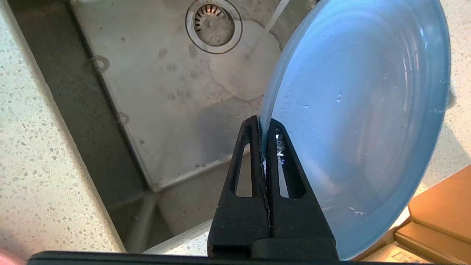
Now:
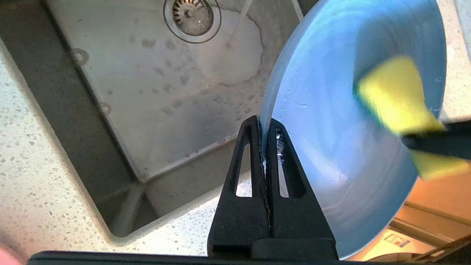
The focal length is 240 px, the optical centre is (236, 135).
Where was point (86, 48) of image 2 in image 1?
[107, 55]
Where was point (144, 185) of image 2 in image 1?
[156, 195]
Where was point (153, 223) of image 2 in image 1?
[168, 242]
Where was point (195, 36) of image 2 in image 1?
[214, 47]
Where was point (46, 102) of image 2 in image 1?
[69, 114]
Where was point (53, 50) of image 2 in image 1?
[76, 58]
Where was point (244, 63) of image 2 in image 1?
[262, 76]
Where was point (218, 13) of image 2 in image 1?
[239, 25]
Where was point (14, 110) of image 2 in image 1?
[39, 124]
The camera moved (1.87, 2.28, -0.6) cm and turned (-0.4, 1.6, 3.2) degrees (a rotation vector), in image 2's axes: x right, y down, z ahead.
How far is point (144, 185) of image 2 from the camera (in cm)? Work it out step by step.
Match in image 1: (156, 195)
Lens distortion: small
Without the rotation = (156, 195) rotated by (0.4, -1.6, -3.2) degrees = (152, 198)
Shift in y = 198 − 185 = 13 px
Pixels from centre = 198 − 135 = 63 px
Depth = (focal length × move down − pixels from centre × move ahead) / shift = (240 × 2.28 − 63 × (-0.6)) / 13 = (547.2 − (-37.8)) / 13 = 585 / 13 = 45.0 cm
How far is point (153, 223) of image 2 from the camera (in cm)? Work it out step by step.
Match in image 1: (168, 242)
Lens distortion: small
Without the rotation = (168, 242) rotated by (0.4, -1.6, -3.2) degrees = (167, 245)
Shift in y = 245 − 223 = 22 px
Pixels from centre = 245 − 135 = 110 px
Depth = (focal length × move down − pixels from centre × move ahead) / shift = (240 × 2.28 − 110 × (-0.6)) / 22 = (547.2 − (-66)) / 22 = 613.2 / 22 = 27.9 cm
